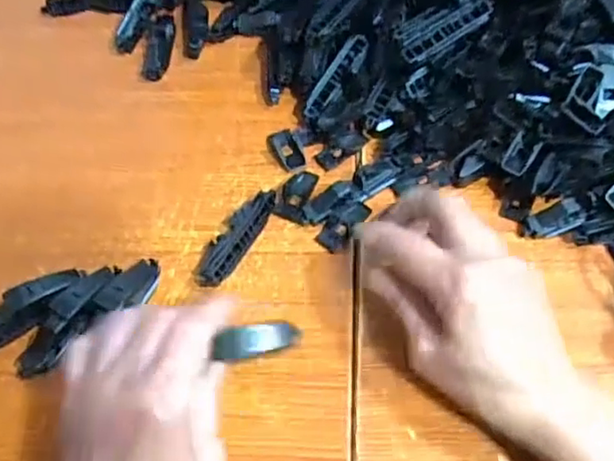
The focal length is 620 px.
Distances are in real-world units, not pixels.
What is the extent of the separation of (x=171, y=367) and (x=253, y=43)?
0.331 meters

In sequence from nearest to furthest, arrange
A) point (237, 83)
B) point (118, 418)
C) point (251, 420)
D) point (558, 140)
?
1. point (118, 418)
2. point (251, 420)
3. point (558, 140)
4. point (237, 83)

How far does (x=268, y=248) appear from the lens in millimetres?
422

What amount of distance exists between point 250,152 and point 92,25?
0.747 ft

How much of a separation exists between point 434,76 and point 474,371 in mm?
240

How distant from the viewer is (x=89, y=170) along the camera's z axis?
0.484 metres

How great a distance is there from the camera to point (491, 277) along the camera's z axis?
0.317 m

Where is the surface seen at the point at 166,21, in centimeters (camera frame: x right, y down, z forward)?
(-12.3, -18.3, 55.2)

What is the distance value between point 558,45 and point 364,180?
6.47 inches

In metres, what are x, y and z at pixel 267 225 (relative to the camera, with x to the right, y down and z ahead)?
(-0.027, -0.004, 0.431)

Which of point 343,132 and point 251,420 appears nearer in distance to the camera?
point 251,420

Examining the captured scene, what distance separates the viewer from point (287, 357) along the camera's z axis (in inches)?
14.90

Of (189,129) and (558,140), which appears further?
(189,129)

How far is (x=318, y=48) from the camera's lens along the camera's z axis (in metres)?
0.472

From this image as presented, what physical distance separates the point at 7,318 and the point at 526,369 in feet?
1.011

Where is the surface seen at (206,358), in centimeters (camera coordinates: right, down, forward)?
(-5.1, 6.5, 31.7)

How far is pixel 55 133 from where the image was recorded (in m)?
0.510

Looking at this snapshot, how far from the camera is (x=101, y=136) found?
0.505 metres

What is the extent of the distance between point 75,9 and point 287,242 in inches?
13.34

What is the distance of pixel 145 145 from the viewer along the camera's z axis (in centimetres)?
49.4

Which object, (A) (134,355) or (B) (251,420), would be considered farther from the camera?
(B) (251,420)

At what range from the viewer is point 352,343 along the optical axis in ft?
1.242

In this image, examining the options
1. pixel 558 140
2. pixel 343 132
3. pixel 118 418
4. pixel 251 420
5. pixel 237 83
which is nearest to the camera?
pixel 118 418
